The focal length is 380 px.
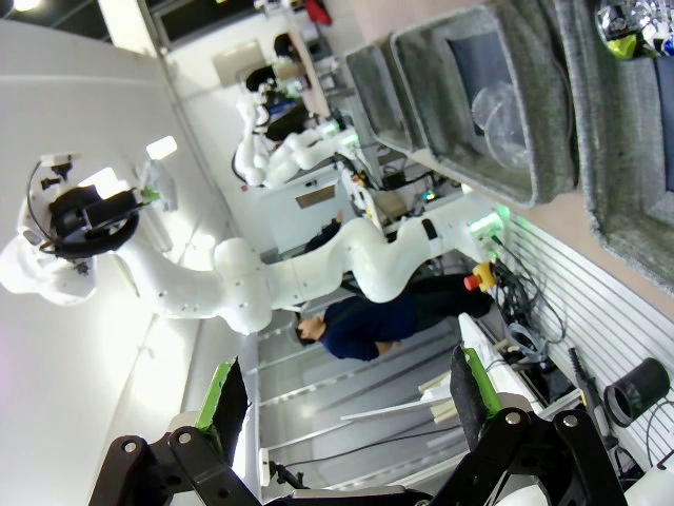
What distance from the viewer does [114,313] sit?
7.487ft

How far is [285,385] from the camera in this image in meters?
4.111

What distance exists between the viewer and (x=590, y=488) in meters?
0.070

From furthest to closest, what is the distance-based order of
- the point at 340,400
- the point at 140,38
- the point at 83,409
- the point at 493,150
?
the point at 140,38 → the point at 340,400 → the point at 83,409 → the point at 493,150

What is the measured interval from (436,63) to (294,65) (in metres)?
2.049

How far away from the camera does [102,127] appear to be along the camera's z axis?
113.70 inches

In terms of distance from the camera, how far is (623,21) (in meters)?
0.160

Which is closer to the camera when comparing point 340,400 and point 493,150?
point 493,150

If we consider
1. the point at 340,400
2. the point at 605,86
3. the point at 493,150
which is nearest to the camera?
the point at 605,86

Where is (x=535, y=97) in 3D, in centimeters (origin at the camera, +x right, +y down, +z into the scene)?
(18.9, -15.6, 30.4)

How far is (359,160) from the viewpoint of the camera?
90.92 inches

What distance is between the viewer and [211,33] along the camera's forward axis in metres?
5.126

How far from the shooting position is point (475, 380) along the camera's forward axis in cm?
12.2

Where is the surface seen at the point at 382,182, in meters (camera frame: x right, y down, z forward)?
(0.298, -0.498, 2.325)

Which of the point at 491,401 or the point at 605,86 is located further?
the point at 605,86

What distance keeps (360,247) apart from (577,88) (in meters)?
0.718

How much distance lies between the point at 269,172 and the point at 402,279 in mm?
1643

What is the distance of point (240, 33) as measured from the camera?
5160 mm

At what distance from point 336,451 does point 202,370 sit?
150.5cm

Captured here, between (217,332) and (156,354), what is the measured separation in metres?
1.226

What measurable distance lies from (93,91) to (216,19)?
3198 mm

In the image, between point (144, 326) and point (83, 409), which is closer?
point (83, 409)

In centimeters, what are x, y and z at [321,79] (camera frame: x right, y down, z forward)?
(-8.1, -116.4, 224.5)
